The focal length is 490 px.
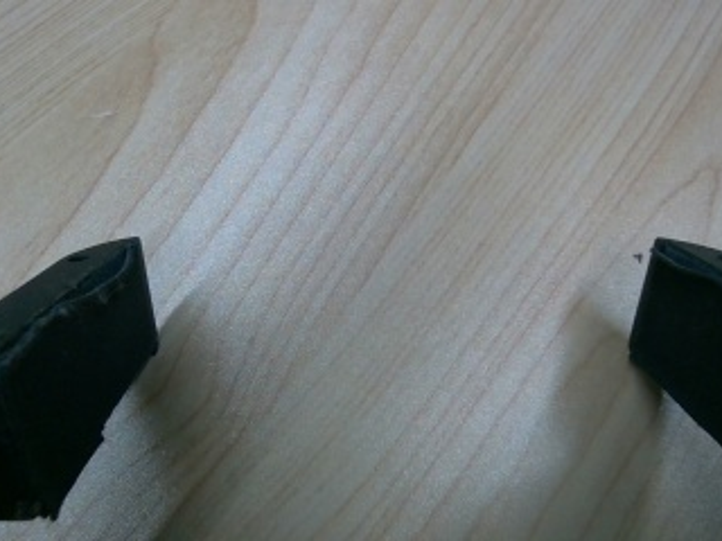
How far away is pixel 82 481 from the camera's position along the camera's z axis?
85 millimetres

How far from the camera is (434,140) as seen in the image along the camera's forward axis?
0.113m

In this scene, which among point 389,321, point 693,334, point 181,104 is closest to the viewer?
point 693,334

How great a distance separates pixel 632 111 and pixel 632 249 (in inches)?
1.47

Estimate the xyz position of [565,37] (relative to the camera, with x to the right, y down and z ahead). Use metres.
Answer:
(0.053, -0.060, 0.126)

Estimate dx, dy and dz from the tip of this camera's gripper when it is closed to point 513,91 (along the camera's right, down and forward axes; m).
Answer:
(0.028, -0.046, 0.007)

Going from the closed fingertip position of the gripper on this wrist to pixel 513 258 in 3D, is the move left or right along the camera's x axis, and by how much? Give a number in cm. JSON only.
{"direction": "right", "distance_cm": 2.2}

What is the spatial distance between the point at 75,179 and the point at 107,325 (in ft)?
0.180

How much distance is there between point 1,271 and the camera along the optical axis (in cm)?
10.0

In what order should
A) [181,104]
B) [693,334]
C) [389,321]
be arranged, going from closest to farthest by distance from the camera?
[693,334] → [389,321] → [181,104]

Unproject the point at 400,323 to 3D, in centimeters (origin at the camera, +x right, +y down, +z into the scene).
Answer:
(0.8, 1.0, 9.7)

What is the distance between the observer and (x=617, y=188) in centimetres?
10.9

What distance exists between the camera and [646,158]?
0.367ft

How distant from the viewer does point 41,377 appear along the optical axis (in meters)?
0.057

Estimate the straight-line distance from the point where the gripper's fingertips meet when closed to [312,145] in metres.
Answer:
0.037

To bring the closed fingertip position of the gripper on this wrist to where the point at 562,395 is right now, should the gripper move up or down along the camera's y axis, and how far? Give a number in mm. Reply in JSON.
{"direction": "down", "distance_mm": 21}

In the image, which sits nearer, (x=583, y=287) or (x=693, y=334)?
(x=693, y=334)

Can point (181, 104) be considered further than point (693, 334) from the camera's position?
Yes

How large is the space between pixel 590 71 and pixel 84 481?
0.142 m

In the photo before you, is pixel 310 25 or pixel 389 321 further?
pixel 310 25

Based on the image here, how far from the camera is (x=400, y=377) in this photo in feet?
0.303

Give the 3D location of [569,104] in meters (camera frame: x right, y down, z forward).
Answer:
(0.050, -0.040, 0.118)

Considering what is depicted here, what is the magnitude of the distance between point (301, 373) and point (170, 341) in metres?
0.026

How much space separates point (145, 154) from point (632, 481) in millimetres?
119

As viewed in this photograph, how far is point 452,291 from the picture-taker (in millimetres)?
99

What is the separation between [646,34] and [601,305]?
0.078 meters

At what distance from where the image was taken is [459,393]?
91mm
